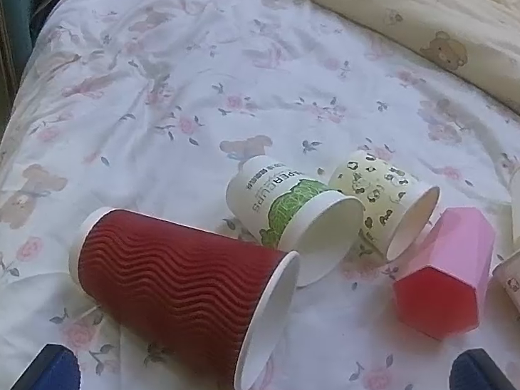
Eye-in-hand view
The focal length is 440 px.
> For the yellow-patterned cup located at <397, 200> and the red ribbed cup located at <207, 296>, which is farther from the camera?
The yellow-patterned cup.
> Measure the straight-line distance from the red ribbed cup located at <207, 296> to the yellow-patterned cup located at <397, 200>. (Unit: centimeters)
Around 16.1 centimeters.
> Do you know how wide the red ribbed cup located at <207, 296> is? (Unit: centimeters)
Around 7.0 centimeters.
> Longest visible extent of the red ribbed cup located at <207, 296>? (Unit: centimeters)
Around 13.7 centimeters.
